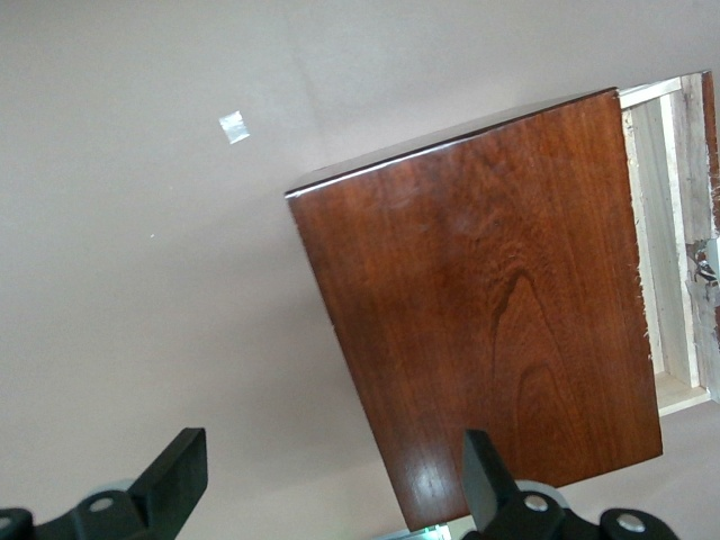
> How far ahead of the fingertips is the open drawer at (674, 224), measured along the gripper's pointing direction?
Counting only the direction the gripper points, the open drawer at (674, 224) is ahead of the jaw tips by 9.6 in.
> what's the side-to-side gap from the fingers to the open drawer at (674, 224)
The left/right displacement of the open drawer at (674, 224) relative to the tool tip is 11.7 in to the right.
